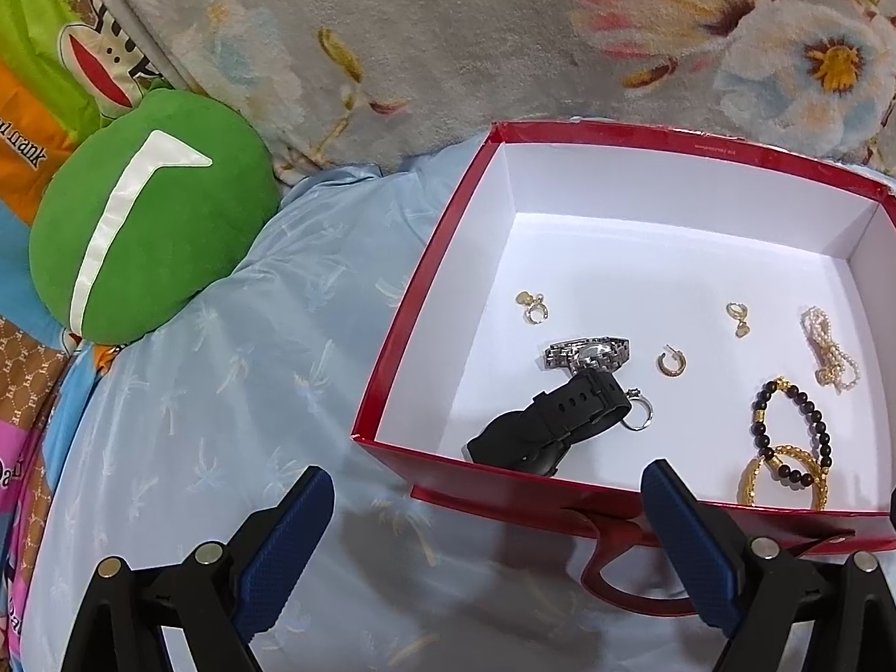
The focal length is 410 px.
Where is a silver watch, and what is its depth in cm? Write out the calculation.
Position in the image: (603, 354)
Edge pixels: (543, 357), (628, 354)
Span in the image = √((628 − 543)² + (357 − 354)²) = 85 px
Physical span ≈ 5.3 cm
Distance from the camera = focal length × physical span ÷ span in the image = 410 × 5.3 ÷ 85 = 25.6 cm
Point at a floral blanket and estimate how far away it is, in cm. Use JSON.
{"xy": [375, 41], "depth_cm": 28.6}
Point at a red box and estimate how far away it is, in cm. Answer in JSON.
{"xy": [640, 229], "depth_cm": 30.1}
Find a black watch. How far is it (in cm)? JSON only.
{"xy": [533, 438], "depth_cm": 20.4}
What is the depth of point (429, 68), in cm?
31.5
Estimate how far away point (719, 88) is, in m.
0.279
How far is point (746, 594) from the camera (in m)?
0.054
